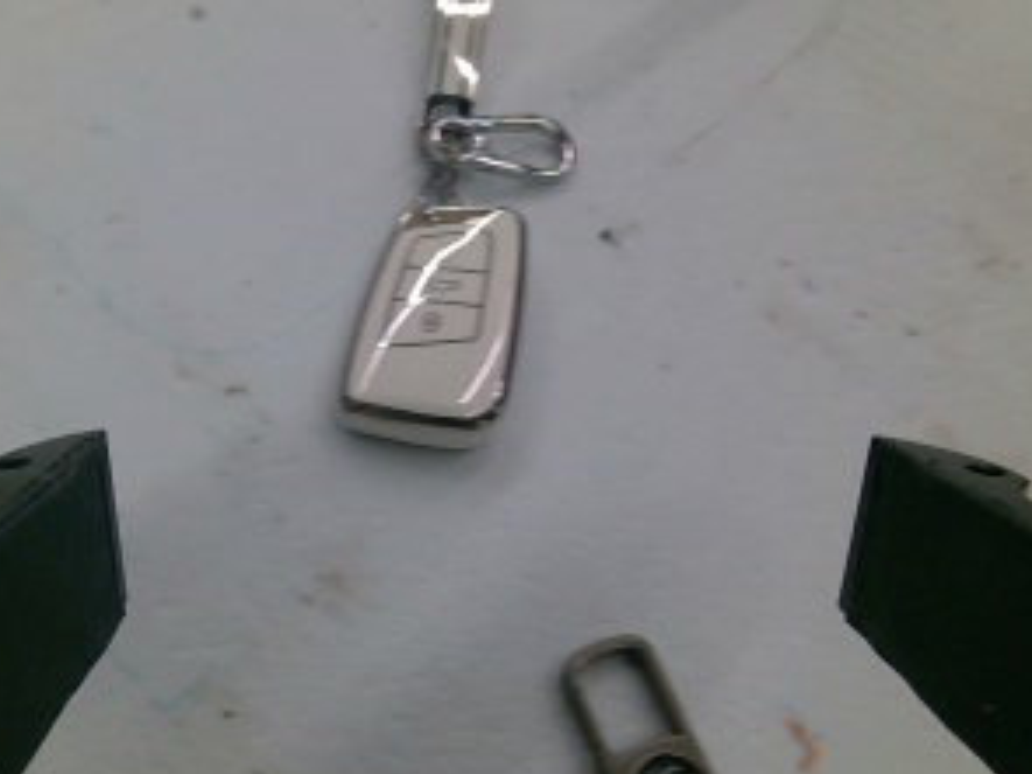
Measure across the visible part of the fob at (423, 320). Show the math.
Physical size: about 3.8 cm
Endpoints: (361, 312), (517, 334)
Size in pixels = sqrt((517 - 361)^2 + (334 - 312)^2) = 158 px
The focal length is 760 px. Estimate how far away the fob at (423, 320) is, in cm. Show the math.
Depth = focal length * physical size / size in pixels = 760 * 3.8 / 158 = 18.3 cm
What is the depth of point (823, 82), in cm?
25.6
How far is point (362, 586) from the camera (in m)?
0.17
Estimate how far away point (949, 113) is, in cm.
25.4
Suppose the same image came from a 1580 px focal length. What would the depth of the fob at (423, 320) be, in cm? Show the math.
Depth = focal length * physical size / size in pixels = 1580 * 3.8 / 158 = 38.0 cm
